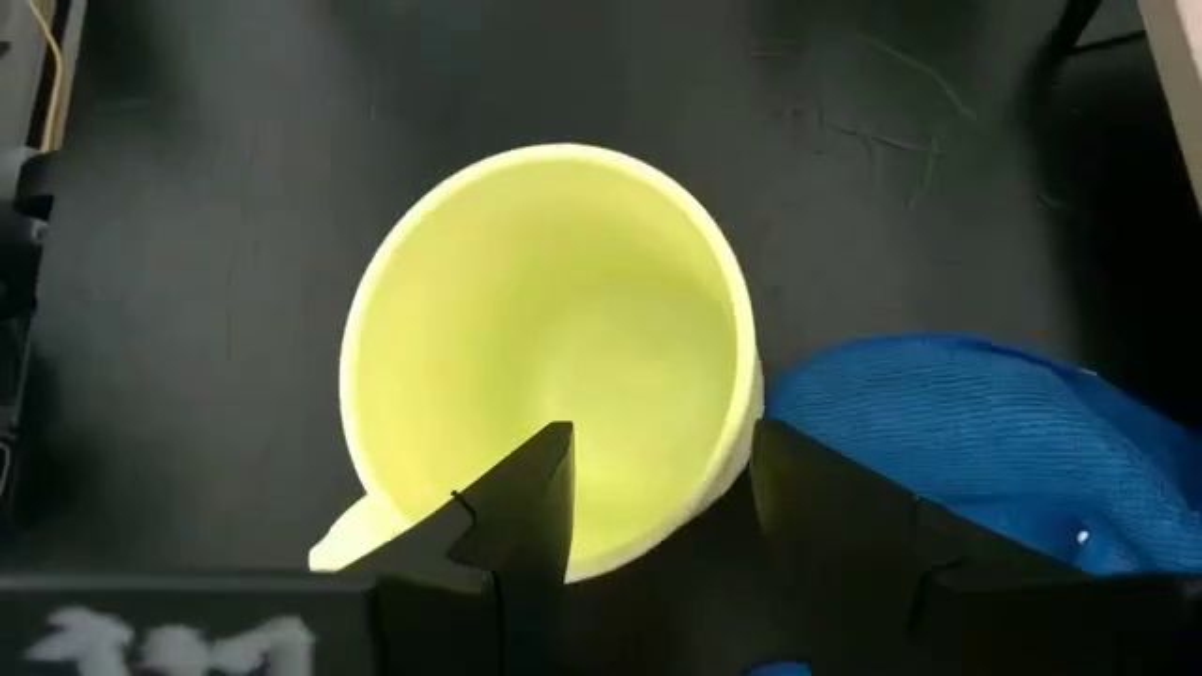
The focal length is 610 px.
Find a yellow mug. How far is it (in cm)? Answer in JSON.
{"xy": [545, 357], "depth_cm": 17.5}
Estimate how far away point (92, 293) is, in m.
0.295
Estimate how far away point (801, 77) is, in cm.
20.9
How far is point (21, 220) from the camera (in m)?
0.323
